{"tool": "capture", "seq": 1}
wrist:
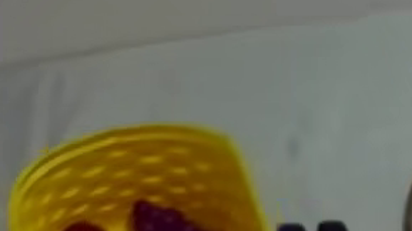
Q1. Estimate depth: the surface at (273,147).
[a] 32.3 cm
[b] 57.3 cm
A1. b

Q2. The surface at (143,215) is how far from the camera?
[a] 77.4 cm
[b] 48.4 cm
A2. b

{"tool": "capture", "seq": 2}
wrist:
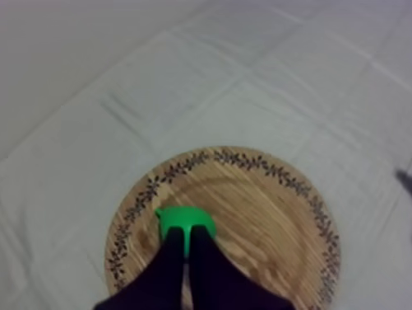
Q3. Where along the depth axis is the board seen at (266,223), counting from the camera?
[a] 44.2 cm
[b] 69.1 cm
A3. a

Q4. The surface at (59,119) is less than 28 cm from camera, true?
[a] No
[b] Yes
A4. a

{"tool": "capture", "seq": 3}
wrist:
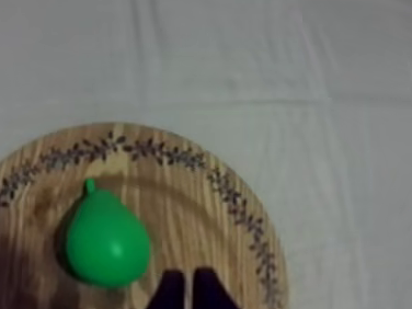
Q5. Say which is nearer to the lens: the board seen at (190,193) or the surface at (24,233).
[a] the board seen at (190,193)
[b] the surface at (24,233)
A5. b

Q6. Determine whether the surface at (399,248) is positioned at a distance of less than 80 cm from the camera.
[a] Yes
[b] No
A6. a

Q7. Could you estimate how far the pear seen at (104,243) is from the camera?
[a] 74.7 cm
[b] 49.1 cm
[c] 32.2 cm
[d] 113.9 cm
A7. c

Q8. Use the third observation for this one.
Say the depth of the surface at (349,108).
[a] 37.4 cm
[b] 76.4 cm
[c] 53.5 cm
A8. c

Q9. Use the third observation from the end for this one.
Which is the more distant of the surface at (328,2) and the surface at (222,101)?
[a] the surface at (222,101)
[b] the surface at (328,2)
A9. b

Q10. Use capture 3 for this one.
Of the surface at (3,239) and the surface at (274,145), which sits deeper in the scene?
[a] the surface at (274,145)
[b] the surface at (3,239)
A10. a

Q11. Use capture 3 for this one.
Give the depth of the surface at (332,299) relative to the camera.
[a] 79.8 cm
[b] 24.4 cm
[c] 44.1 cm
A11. c

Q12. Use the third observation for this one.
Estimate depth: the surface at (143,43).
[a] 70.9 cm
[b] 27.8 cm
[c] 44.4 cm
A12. c

